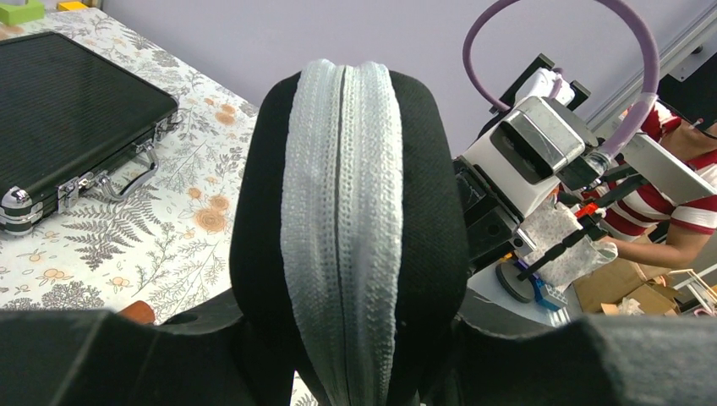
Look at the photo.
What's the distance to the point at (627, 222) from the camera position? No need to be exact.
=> Estimated at 60 in.
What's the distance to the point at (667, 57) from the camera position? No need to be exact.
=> Estimated at 27 in.
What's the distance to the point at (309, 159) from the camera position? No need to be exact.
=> Estimated at 3 in.
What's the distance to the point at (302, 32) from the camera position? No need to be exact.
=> Estimated at 30 in.
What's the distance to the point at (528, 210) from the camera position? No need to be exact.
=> Estimated at 9 in.
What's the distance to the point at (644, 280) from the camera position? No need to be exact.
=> Estimated at 108 in.
